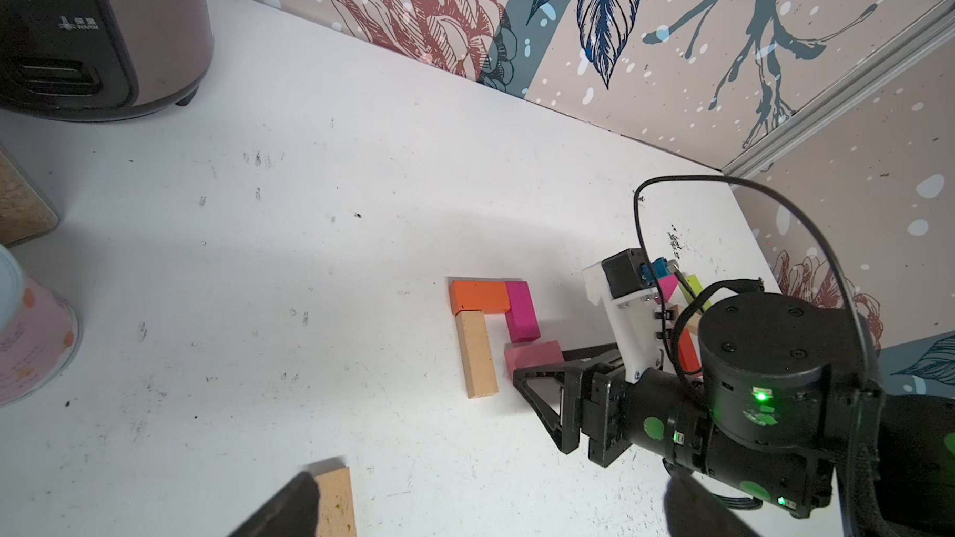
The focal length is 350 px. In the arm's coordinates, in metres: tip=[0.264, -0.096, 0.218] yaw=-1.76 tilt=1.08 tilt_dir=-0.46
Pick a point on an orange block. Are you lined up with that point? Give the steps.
Orange block: at (472, 295)
Spot straight below the gripper: (361, 504)
Offset right in the image ≈ 0.073 m
Offset up in the image ≈ 0.168 m
Image right, in the arm's axes = (cos(yaw), sin(yaw)) = (cos(-1.76), sin(-1.76)) = (-0.188, -0.982)
Image up, in the arm's axes = (-sin(yaw), cos(yaw)) = (0.982, -0.188)
Move = offset right * image right + offset up * image up = 0.073 * (-0.188, -0.982) + 0.168 * (0.982, -0.188) = (0.151, -0.103) m
Target = tip + move = (0.264, -0.096) + (0.151, -0.103) = (0.415, -0.199) m
Distance to move = sqrt(0.151^2 + (-0.103)^2) = 0.183 m
Lined up (within 0.02 m)? 0.183 >= 0.02, so no
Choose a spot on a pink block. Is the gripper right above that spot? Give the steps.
Pink block: at (521, 320)
Spot straight below the gripper: (361, 504)
Offset right in the image ≈ 0.128 m
Offset up in the image ≈ 0.155 m
Image right, in the arm's axes = (cos(yaw), sin(yaw)) = (cos(-1.76), sin(-1.76)) = (-0.188, -0.982)
Image up, in the arm's axes = (-sin(yaw), cos(yaw)) = (0.982, -0.188)
Move = offset right * image right + offset up * image up = 0.128 * (-0.188, -0.982) + 0.155 * (0.982, -0.188) = (0.128, -0.155) m
Target = tip + move = (0.264, -0.096) + (0.128, -0.155) = (0.392, -0.251) m
Distance to move = sqrt(0.128^2 + (-0.155)^2) = 0.201 m
Lined up (within 0.02 m)? 0.201 >= 0.02, so no
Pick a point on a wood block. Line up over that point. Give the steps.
Wood block: at (472, 330)
Spot straight below the gripper: (361, 504)
Offset right in the image ≈ 0.074 m
Offset up in the image ≈ 0.133 m
Image right, in the arm's axes = (cos(yaw), sin(yaw)) = (cos(-1.76), sin(-1.76)) = (-0.188, -0.982)
Image up, in the arm's axes = (-sin(yaw), cos(yaw)) = (0.982, -0.188)
Move = offset right * image right + offset up * image up = 0.074 * (-0.188, -0.982) + 0.133 * (0.982, -0.188) = (0.117, -0.098) m
Target = tip + move = (0.264, -0.096) + (0.117, -0.098) = (0.381, -0.194) m
Distance to move = sqrt(0.117^2 + (-0.098)^2) = 0.153 m
Already lined up (within 0.02 m)? 0.153 >= 0.02, so no
